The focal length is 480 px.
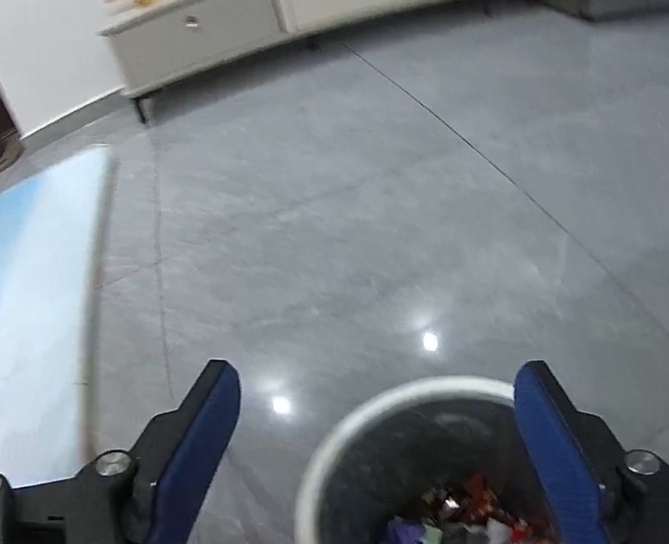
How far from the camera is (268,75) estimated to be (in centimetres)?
172.9

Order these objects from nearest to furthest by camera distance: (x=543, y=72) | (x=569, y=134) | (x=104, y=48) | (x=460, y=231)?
(x=460, y=231)
(x=569, y=134)
(x=543, y=72)
(x=104, y=48)

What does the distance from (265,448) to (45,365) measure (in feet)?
1.60

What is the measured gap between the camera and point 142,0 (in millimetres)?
1495

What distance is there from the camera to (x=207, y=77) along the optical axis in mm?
1855

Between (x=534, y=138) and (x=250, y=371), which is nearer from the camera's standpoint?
(x=250, y=371)

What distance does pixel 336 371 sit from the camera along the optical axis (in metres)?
0.77

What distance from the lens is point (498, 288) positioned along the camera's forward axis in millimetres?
816

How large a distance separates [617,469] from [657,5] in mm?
2497

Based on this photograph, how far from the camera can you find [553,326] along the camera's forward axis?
0.74 m

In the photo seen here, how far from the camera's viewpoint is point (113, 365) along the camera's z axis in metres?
0.87

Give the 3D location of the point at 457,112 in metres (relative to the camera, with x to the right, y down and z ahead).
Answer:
(0.346, -0.454, 1.264)

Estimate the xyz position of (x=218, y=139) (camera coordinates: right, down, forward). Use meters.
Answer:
(-0.374, -0.415, 1.435)

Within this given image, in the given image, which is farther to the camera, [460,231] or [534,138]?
[534,138]

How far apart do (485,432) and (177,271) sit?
2.582 feet

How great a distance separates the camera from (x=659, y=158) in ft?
3.17

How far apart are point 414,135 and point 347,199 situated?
1.004 ft
